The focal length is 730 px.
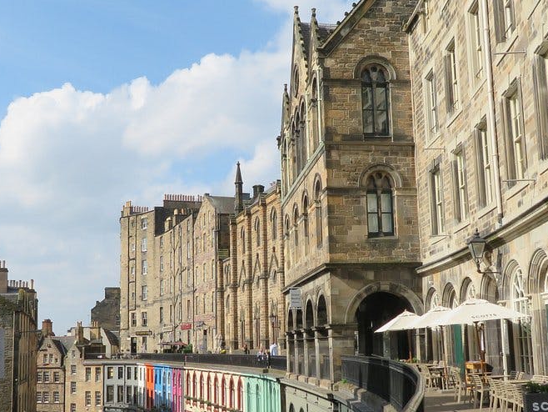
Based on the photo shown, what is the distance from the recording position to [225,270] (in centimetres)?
6347

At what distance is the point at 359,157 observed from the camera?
2811 cm

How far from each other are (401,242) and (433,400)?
9152 millimetres

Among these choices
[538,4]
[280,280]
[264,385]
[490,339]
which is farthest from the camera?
[280,280]

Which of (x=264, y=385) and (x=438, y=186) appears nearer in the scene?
(x=438, y=186)

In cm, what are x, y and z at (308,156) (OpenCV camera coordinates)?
(146, -207, 3101)

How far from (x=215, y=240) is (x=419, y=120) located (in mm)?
38791

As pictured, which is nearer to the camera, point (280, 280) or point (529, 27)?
point (529, 27)

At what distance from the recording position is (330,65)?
28.7 metres

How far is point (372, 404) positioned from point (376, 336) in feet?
46.9

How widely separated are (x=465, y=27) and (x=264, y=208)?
3422 centimetres

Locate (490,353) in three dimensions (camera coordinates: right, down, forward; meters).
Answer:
(6.13, 4.18, 20.44)

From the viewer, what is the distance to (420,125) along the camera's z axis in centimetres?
2773

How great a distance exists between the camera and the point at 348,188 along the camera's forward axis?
27.8 metres

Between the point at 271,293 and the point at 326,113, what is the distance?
89.3ft

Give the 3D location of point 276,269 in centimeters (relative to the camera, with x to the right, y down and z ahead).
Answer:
(21, 455, 5135)

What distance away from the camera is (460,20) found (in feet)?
75.4

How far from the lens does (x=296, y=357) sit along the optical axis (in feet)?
113

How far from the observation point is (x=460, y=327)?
2287cm

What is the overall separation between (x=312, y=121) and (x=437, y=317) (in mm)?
14265

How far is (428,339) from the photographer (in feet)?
86.4

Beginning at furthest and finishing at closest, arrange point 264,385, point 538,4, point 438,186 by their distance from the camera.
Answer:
1. point 264,385
2. point 438,186
3. point 538,4

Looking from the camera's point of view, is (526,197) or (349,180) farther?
(349,180)
